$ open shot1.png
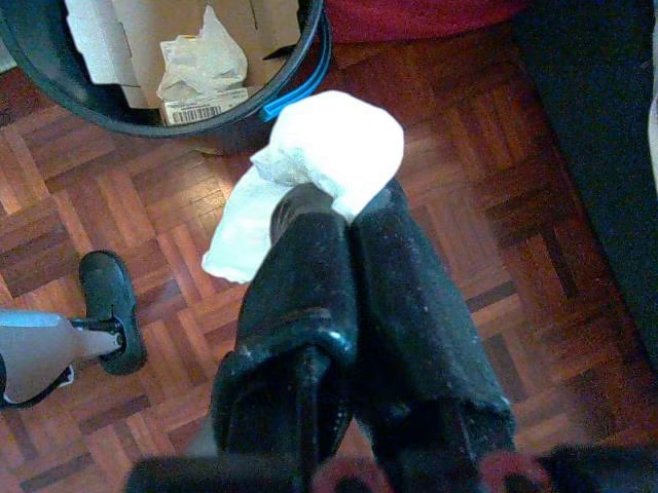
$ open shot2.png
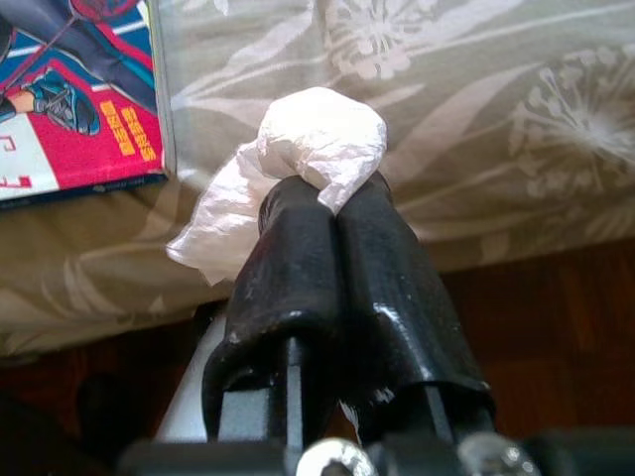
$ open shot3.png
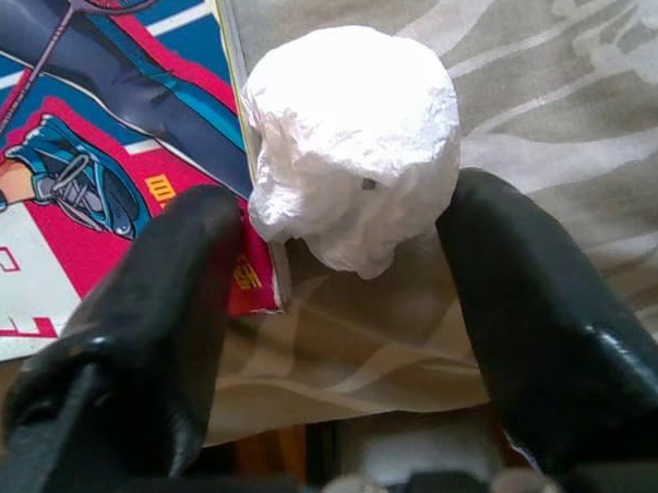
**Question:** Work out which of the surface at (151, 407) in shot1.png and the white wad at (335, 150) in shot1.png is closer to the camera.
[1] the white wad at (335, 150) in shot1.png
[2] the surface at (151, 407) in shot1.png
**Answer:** [1] the white wad at (335, 150) in shot1.png

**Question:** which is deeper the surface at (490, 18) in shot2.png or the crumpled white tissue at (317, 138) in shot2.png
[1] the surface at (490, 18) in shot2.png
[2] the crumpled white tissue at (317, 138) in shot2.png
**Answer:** [1] the surface at (490, 18) in shot2.png

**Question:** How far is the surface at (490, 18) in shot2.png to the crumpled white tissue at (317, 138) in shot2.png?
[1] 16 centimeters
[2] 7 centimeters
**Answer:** [1] 16 centimeters

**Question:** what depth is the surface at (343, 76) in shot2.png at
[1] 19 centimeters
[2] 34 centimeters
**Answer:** [1] 19 centimeters

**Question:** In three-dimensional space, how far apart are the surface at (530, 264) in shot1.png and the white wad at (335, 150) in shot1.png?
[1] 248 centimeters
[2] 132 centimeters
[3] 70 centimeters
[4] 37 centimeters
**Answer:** [3] 70 centimeters

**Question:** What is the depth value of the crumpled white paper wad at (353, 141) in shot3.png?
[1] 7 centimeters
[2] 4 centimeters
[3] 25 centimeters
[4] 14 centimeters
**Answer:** [1] 7 centimeters

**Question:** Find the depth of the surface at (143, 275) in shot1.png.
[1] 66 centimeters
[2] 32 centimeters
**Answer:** [1] 66 centimeters

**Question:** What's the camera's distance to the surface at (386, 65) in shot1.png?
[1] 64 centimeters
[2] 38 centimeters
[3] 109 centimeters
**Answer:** [1] 64 centimeters

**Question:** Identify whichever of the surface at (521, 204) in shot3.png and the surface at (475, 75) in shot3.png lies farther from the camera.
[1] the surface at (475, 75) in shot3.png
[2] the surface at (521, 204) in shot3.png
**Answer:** [1] the surface at (475, 75) in shot3.png

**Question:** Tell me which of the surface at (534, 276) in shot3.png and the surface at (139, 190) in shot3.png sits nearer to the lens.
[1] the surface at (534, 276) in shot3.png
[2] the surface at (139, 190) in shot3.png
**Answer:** [1] the surface at (534, 276) in shot3.png

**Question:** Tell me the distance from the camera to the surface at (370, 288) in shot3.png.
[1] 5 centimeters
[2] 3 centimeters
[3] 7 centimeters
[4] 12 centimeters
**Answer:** [4] 12 centimeters

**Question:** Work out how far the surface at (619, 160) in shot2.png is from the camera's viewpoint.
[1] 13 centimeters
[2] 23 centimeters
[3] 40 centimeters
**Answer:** [2] 23 centimeters

